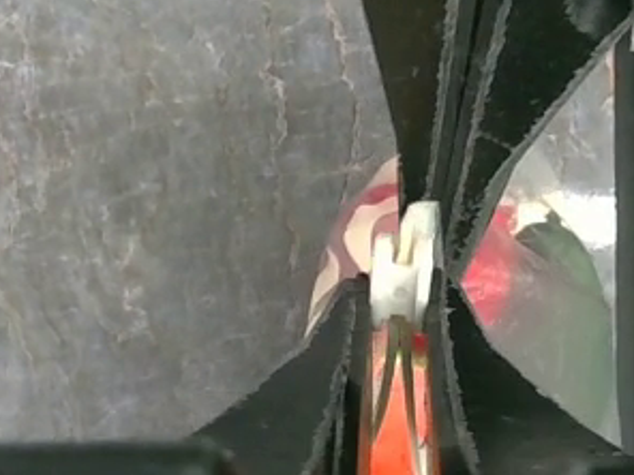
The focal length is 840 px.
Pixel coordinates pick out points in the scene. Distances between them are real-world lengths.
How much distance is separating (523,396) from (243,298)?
356mm

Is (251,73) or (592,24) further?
(251,73)

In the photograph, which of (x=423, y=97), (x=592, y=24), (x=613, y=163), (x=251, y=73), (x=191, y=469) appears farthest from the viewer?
(x=251, y=73)

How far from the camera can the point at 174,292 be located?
44.5 centimetres

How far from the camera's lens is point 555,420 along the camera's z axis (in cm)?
8.3

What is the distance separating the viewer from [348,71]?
17.73 inches

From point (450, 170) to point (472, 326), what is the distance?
0.099ft

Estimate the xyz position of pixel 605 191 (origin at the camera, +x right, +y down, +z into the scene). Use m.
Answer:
(0.151, -0.024, 0.425)

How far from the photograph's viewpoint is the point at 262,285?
1.445ft

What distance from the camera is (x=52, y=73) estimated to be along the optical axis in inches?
18.49

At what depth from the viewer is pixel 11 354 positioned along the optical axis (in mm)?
451

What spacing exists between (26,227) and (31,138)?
49mm

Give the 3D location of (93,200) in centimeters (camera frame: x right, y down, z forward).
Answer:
(-11.7, -2.0, 45.7)

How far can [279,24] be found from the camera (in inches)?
18.06

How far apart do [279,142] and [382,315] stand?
12.82 inches

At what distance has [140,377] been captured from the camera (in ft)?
1.449

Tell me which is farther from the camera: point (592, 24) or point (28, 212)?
point (28, 212)

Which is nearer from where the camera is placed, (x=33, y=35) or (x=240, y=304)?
(x=240, y=304)

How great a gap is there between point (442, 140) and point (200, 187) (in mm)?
332

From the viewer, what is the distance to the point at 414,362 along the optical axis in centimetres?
13.8

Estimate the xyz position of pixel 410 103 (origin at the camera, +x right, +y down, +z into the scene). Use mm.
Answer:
(14, -20, 125)

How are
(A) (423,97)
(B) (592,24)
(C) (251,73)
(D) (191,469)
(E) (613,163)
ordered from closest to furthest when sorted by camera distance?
(D) (191,469)
(B) (592,24)
(A) (423,97)
(E) (613,163)
(C) (251,73)
